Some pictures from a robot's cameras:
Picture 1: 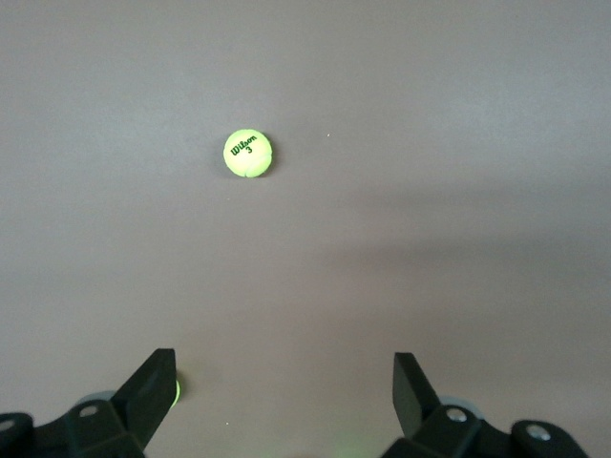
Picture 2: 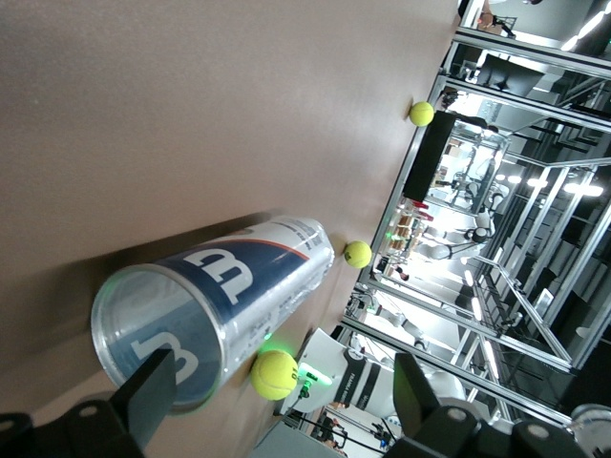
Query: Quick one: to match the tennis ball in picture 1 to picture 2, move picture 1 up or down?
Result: down
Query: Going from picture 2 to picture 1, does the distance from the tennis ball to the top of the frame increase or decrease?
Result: decrease
